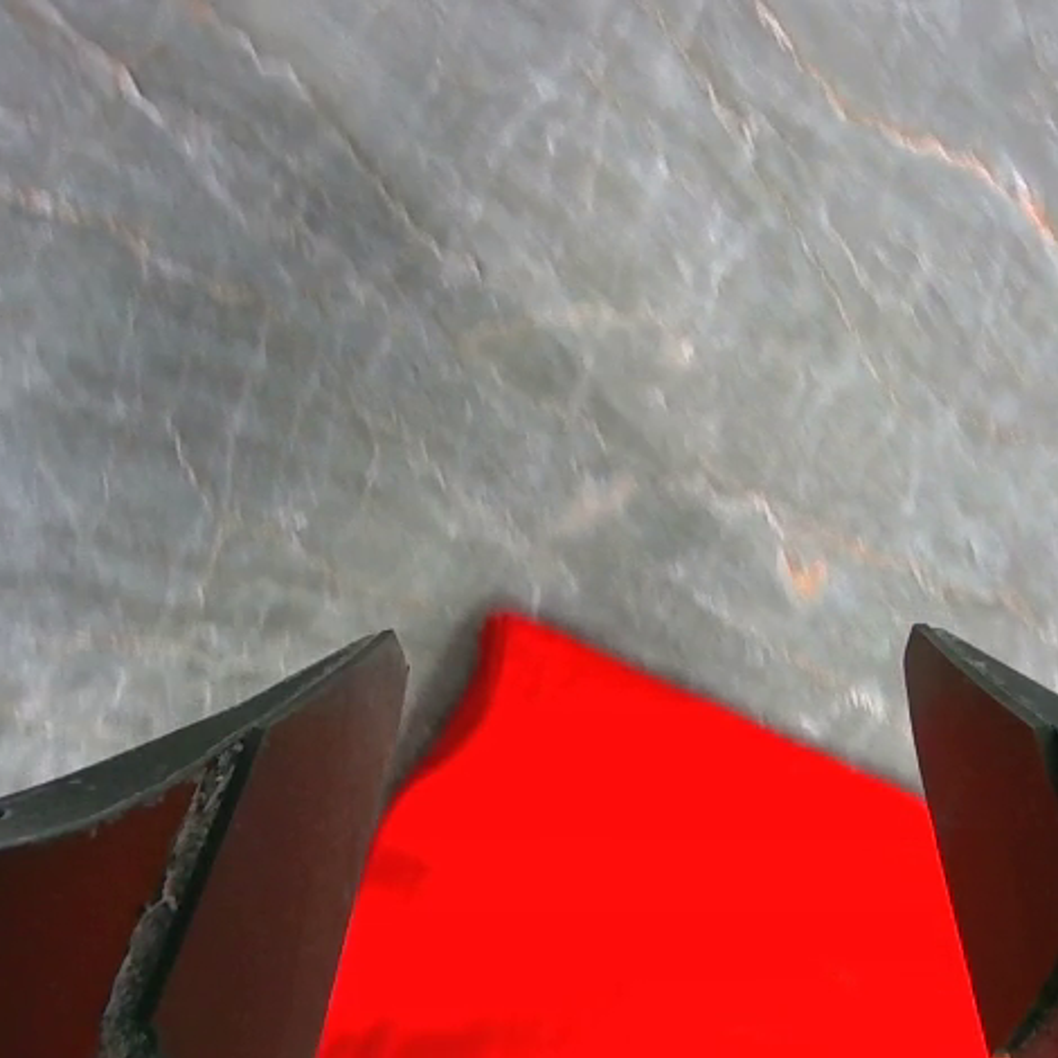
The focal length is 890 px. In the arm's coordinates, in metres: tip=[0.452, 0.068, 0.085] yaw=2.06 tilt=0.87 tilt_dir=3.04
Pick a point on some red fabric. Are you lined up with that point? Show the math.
Red fabric: pixel (626, 888)
Where the gripper would land if lowered straight down: (481, 574)
Offset right in the picture ≈ 0.039 m
Offset up in the picture ≈ -0.097 m
Picture right, in the arm's axes = (cos(yaw), sin(yaw)) = (cos(2.06), sin(2.06)) = (-0.470, 0.883)
Picture up, in the arm's axes = (-sin(yaw), cos(yaw)) = (-0.883, -0.470)
Move = offset right × picture right + offset up × picture up = 0.039 × (-0.470, 0.883) + (-0.097) × (-0.883, -0.470) = (0.067, 0.080) m
New position = tip + move = (0.452, 0.068) + (0.067, 0.080) = (0.519, 0.148) m
Distance to move = √(0.067² + 0.080²) = 0.104 m
Lined up (within 0.02 m)? 0.104 ≥ 0.02, so no
